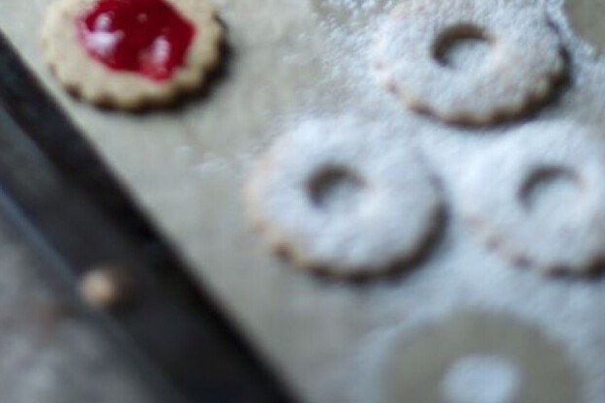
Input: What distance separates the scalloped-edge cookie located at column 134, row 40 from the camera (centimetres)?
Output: 60.0
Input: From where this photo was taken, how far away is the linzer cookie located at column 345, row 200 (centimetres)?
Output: 57.3
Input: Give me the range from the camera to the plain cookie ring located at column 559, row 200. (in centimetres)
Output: 57.0
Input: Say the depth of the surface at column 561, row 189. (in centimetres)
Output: 57.3
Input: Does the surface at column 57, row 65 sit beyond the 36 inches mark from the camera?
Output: no
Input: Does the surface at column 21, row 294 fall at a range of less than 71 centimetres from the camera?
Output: yes
